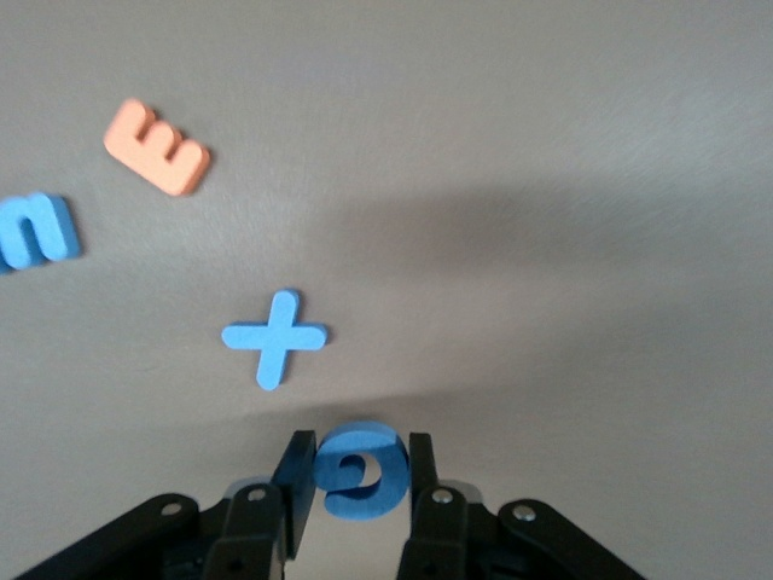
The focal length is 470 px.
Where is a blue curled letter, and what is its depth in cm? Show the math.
Location: (339, 464)
Edge pixels: (361, 422), (361, 520)
Apparent size = 520 − 422 = 98 px
Actual size ≈ 3.3 cm
Distance from the camera = focal length × actual size / apparent size = 470 × 3.3 / 98 = 15.8 cm
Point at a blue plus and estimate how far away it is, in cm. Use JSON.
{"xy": [274, 337], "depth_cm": 17.0}
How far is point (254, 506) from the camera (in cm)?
11.2
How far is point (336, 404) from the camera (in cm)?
18.2
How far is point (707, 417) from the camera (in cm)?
18.2
